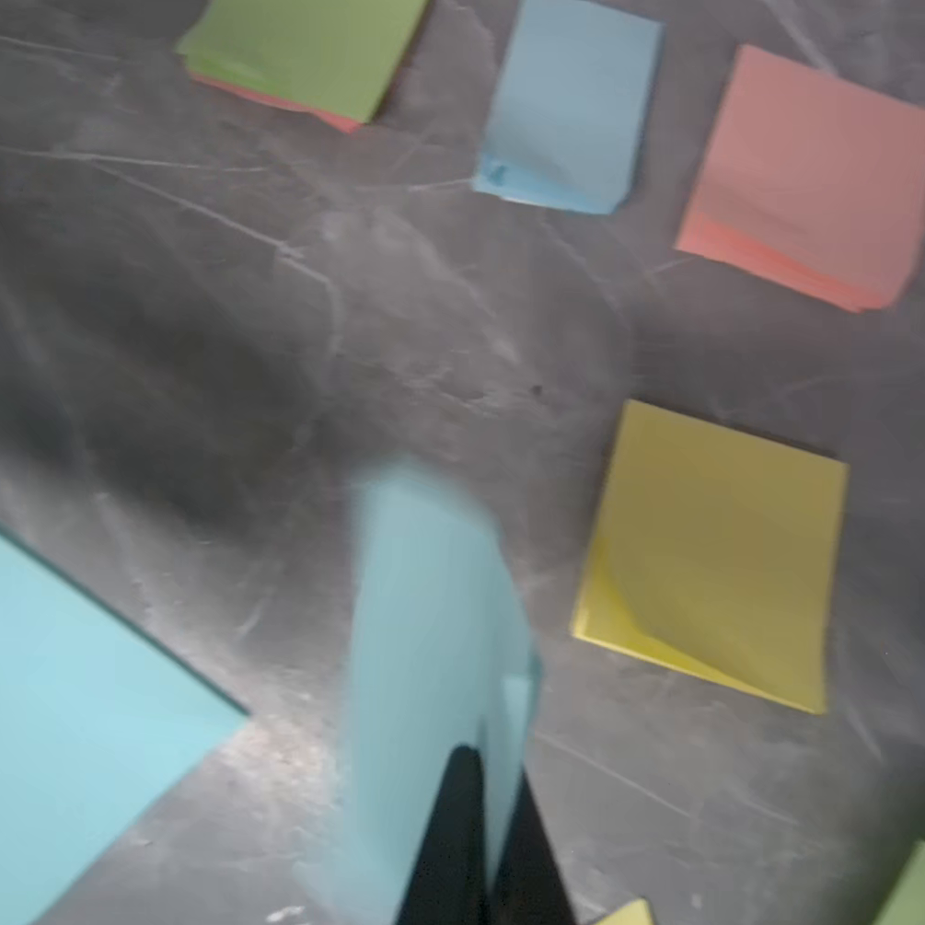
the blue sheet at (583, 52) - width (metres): 0.05
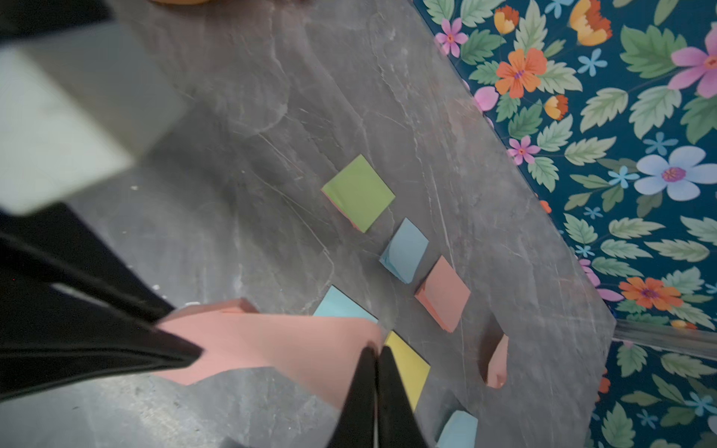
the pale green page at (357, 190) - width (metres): 0.08
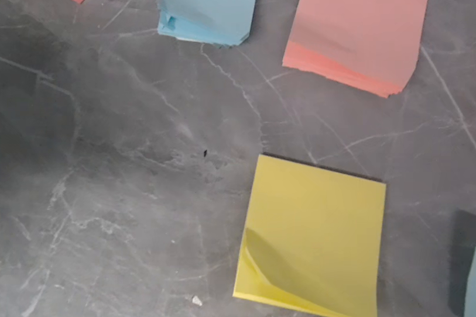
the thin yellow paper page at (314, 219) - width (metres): 0.08
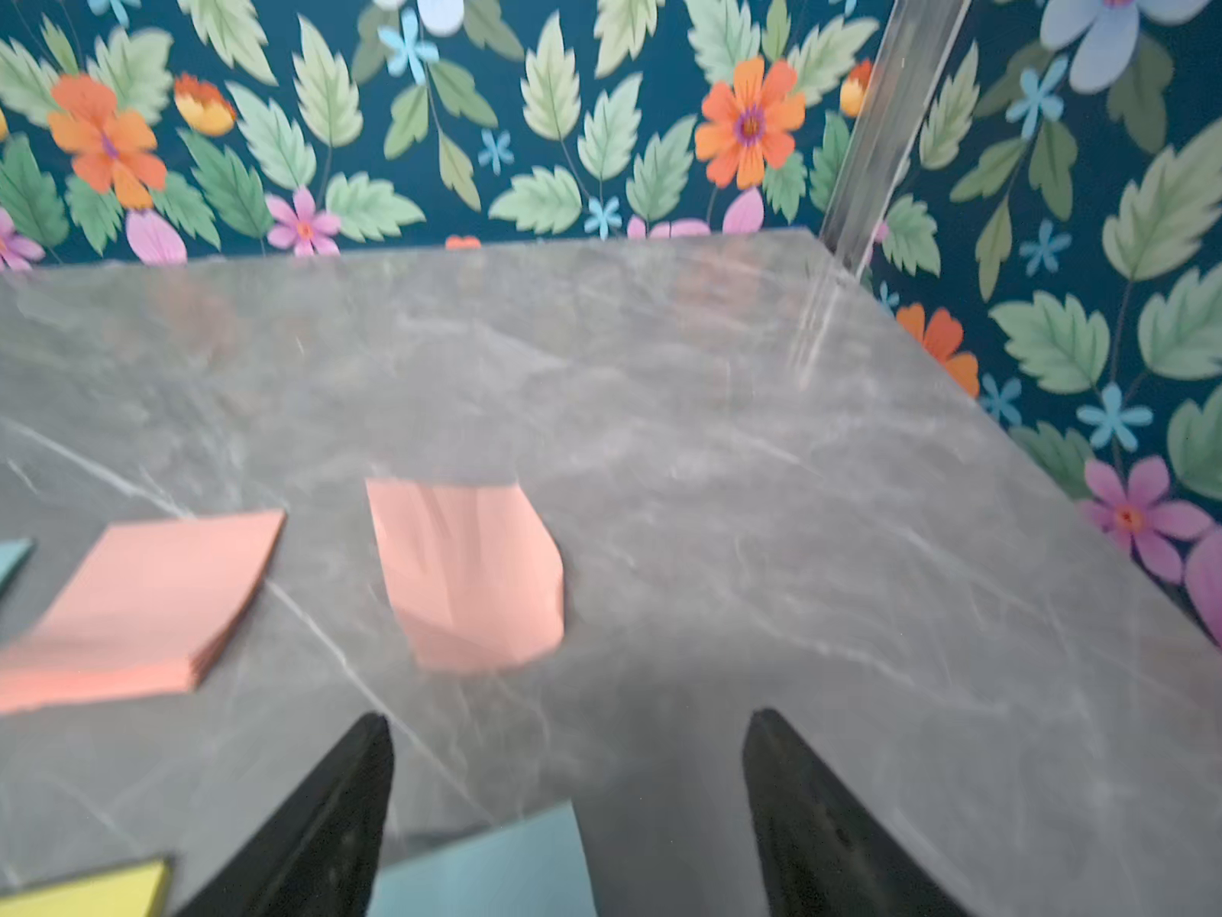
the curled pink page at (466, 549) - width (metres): 0.07
